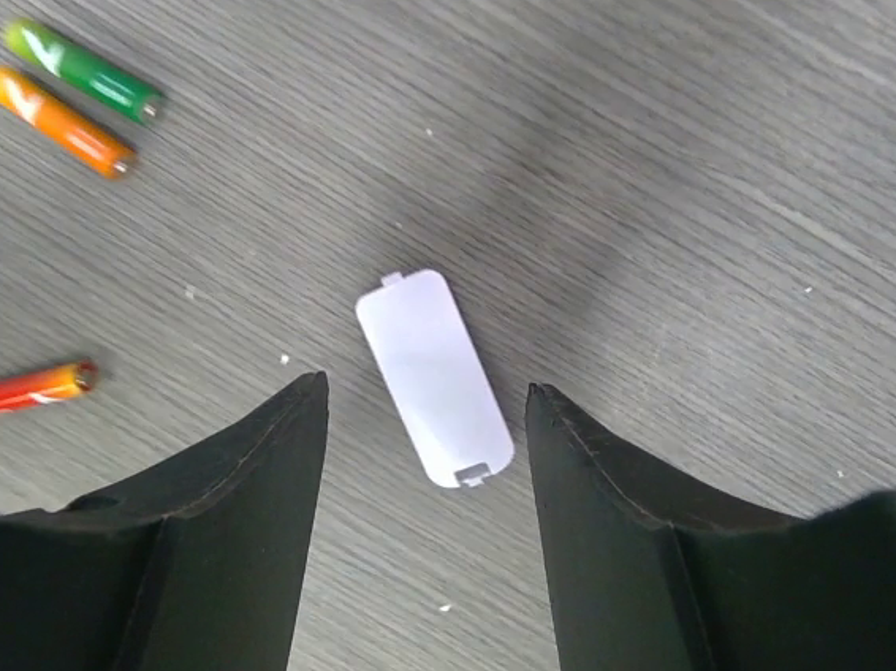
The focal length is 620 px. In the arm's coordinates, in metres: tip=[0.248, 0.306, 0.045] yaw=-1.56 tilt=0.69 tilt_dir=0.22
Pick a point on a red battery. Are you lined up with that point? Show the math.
Red battery: at (56, 385)
Where the gripper would land if lowered straight down: (442, 362)
Gap right in the picture ~ -0.117 m
Gap up in the picture ~ -0.011 m
Picture right, in the arm's axes = (cos(yaw), sin(yaw)) = (cos(-1.56), sin(-1.56)) = (0.011, -1.000)
Picture up, in the arm's axes = (-sin(yaw), cos(yaw)) = (1.000, 0.011)
Move = gap right * picture right + gap up * picture up = -0.117 * (0.011, -1.000) + (-0.011) * (1.000, 0.011) = (-0.012, 0.117) m
Target = tip + move = (0.248, 0.306) + (-0.012, 0.117) = (0.236, 0.423) m
Length of the move = sqrt((-0.012)**2 + 0.117**2) = 0.118 m
Lined up (within 0.02 m)? 0.118 >= 0.02, so no
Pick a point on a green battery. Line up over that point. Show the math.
Green battery: at (30, 40)
Where the gripper would land if lowered straight down: (442, 362)
Gap right in the picture ~ -0.109 m
Gap up in the picture ~ 0.086 m
Picture right, in the arm's axes = (cos(yaw), sin(yaw)) = (cos(-1.56), sin(-1.56)) = (0.011, -1.000)
Picture up, in the arm's axes = (-sin(yaw), cos(yaw)) = (1.000, 0.011)
Move = gap right * picture right + gap up * picture up = -0.109 * (0.011, -1.000) + 0.086 * (1.000, 0.011) = (0.085, 0.110) m
Target = tip + move = (0.248, 0.306) + (0.085, 0.110) = (0.333, 0.416) m
Length of the move = sqrt(0.085**2 + 0.110**2) = 0.139 m
Lined up to begin with (within 0.02 m)? 0.139 >= 0.02, so no
